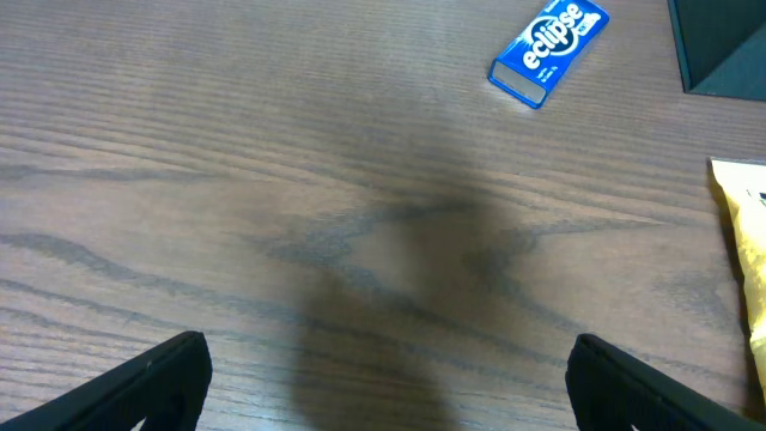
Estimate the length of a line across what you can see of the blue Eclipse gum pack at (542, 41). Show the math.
True size ≈ 3.4 cm
Endpoints: (527, 29), (570, 63)
Apparent size = sqrt((570 - 527)^2 + (63 - 29)^2) = 55 px
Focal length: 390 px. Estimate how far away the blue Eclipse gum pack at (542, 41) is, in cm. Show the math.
Distance from the camera = focal length * true size / apparent size = 390 * 3.4 / 55 = 24.1 cm
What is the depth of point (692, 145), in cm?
23.2
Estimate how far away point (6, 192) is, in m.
0.220
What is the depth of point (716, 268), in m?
0.204
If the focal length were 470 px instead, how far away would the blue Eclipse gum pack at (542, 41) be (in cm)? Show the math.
Distance from the camera = focal length * true size / apparent size = 470 * 3.4 / 55 = 29.1 cm
